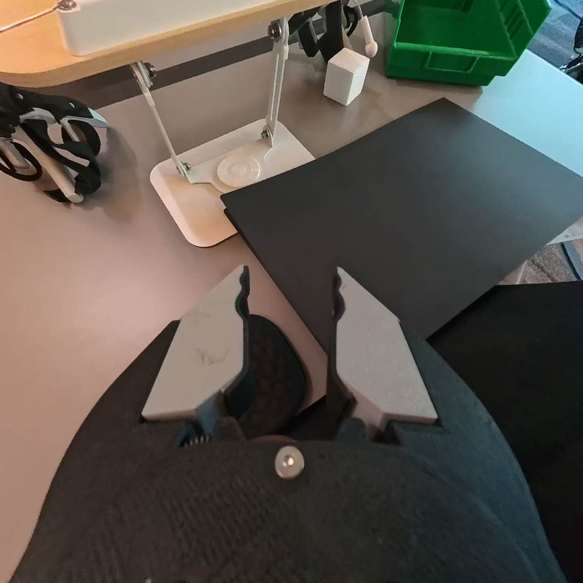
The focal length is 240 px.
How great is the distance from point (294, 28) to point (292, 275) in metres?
0.447

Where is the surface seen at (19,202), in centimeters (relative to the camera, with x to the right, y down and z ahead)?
(-37.6, -12.3, 33.9)

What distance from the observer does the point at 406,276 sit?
29.1 centimetres

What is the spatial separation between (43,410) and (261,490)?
33.4 centimetres

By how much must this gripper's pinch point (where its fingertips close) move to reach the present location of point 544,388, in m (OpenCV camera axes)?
(0.161, 0.077, 0.003)

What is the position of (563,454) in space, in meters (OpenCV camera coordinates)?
(0.141, 0.085, 0.127)

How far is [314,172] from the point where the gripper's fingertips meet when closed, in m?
0.263

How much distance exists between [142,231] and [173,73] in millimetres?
334

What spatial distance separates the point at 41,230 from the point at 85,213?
0.058m

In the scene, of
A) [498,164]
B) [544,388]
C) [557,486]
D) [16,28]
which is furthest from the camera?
[498,164]

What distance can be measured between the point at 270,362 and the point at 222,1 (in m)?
0.312

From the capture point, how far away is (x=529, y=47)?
183.9 cm

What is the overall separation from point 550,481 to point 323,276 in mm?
223

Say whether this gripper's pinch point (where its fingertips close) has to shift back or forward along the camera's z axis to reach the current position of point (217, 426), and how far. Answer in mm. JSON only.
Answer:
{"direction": "back", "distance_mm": 93}

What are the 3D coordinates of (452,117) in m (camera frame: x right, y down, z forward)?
(0.270, -0.291, 0.409)

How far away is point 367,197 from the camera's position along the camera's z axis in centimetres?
34.0

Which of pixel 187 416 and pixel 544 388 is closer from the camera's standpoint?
pixel 187 416

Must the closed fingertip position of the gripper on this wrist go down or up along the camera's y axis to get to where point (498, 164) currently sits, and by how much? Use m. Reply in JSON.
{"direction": "up", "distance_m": 0.173}

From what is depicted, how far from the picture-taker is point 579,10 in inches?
80.36

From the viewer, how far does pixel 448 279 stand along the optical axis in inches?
11.34

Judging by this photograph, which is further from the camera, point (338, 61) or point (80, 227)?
point (338, 61)

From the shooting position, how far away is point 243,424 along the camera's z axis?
23.5cm

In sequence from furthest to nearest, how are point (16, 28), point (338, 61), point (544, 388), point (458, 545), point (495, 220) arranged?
point (338, 61) → point (495, 220) → point (16, 28) → point (544, 388) → point (458, 545)

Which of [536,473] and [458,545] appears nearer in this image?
[458,545]

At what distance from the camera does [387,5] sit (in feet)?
1.620

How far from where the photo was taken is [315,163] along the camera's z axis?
0.366 meters

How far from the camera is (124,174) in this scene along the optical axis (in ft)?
1.186
